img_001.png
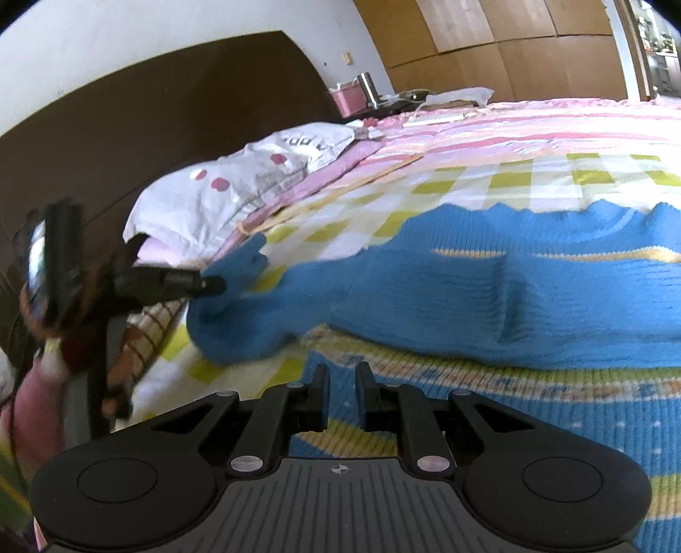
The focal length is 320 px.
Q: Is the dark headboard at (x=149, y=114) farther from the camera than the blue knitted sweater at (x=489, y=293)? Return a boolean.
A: True
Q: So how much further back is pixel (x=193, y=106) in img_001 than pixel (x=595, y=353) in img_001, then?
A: 72.4 cm.
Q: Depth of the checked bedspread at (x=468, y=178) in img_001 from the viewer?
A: 40.5 cm.
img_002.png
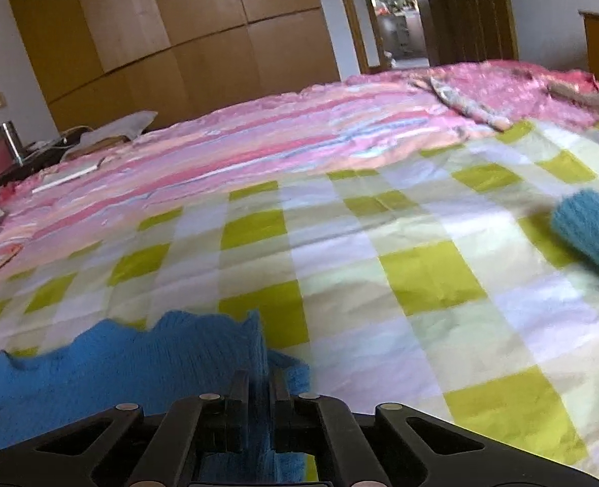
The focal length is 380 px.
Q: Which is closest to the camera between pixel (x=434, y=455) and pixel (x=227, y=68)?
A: Pixel (x=434, y=455).
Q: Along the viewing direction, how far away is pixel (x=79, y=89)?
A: 184.4 cm.
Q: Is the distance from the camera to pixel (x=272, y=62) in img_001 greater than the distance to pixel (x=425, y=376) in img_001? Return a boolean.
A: True
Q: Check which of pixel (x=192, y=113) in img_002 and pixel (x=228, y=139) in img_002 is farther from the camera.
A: Pixel (x=192, y=113) in img_002.
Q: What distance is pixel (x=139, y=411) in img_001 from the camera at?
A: 26.8 cm.
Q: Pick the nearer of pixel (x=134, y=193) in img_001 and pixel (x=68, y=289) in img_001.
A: Pixel (x=68, y=289) in img_001.
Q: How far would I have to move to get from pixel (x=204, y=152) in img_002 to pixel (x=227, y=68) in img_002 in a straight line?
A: 154.6 cm.
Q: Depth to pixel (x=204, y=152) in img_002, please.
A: 64.5 cm.
